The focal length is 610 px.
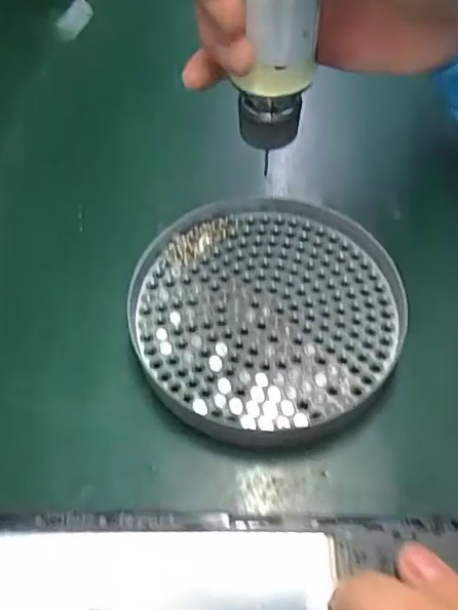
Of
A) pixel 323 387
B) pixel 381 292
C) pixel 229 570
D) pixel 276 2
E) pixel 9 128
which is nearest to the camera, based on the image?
pixel 229 570

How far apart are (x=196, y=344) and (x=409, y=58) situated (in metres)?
0.142

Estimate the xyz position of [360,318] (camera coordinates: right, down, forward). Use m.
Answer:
(0.056, 0.006, 0.258)

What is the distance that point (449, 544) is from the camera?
19.0 centimetres

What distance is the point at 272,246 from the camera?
0.280 metres

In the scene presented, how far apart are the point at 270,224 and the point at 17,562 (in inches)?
6.96

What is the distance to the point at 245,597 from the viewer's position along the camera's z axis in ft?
0.602

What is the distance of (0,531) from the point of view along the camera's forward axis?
0.198 metres

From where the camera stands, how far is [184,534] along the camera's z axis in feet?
0.634

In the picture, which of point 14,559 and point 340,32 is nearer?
point 14,559

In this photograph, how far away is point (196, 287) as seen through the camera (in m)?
0.268

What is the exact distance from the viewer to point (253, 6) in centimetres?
21.2

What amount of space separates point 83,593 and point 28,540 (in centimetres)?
2.6

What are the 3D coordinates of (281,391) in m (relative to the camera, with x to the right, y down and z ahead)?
(0.021, 0.034, 0.240)

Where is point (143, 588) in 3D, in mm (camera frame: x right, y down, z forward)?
(-27, 89, 188)

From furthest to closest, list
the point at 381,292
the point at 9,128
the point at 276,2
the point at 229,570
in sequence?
the point at 9,128
the point at 381,292
the point at 276,2
the point at 229,570

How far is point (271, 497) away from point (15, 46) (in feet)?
1.036

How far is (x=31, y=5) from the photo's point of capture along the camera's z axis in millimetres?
392

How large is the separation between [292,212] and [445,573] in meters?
0.170

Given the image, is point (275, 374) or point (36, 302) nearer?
point (275, 374)

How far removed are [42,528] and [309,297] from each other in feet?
0.462

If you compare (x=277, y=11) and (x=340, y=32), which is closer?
(x=277, y=11)

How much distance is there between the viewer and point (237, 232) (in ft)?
0.934
